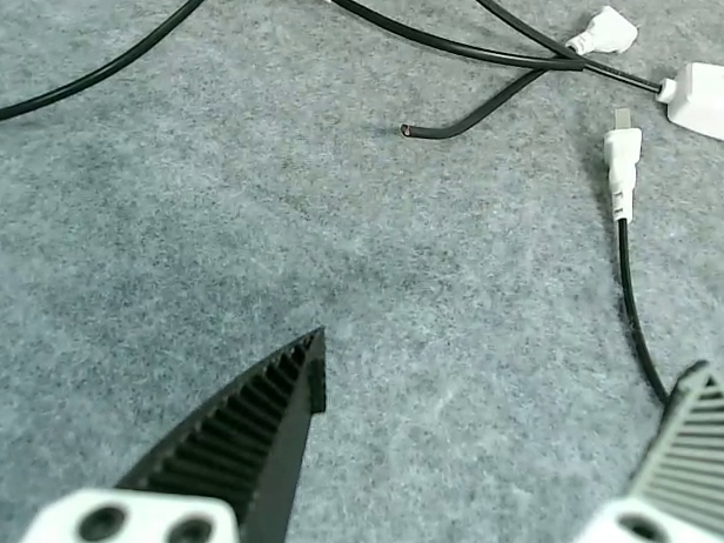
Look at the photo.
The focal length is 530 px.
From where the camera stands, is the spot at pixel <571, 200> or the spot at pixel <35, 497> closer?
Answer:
In this photo, of the spot at pixel <571, 200> and the spot at pixel <35, 497>, the one closer to the camera is the spot at pixel <35, 497>.
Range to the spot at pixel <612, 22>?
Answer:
Relative to the camera, the spot at pixel <612, 22> sits at a depth of 269 mm.
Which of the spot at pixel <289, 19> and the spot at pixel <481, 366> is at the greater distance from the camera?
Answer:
Of the pair the spot at pixel <289, 19> and the spot at pixel <481, 366>, the one farther out is the spot at pixel <289, 19>.
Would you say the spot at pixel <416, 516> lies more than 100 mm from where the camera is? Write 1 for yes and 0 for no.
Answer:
1
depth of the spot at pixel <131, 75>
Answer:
In camera coordinates, the spot at pixel <131, 75> has a depth of 225 mm.
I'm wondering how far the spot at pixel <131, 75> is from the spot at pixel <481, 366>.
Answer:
The vector from the spot at pixel <481, 366> to the spot at pixel <131, 75> has a length of 187 mm.
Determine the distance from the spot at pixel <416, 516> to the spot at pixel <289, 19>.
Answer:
The distance of the spot at pixel <416, 516> from the spot at pixel <289, 19> is about 221 mm.
